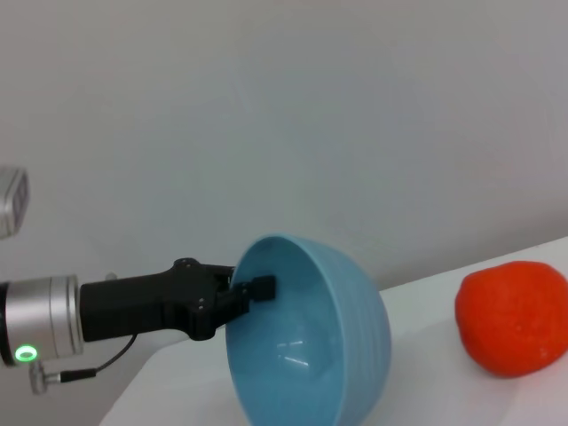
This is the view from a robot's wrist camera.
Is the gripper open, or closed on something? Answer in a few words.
Closed on the bowl's rim
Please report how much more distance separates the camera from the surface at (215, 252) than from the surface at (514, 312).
34.5 cm
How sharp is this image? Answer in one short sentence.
The image is somewhat soft and slightly blurry.
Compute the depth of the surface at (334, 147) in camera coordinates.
53.2 cm
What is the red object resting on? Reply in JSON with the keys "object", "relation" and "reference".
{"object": "red object", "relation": "on", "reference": "white surface"}
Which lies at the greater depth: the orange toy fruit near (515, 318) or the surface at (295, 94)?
The surface at (295, 94)
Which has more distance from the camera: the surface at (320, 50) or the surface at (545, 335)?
The surface at (320, 50)
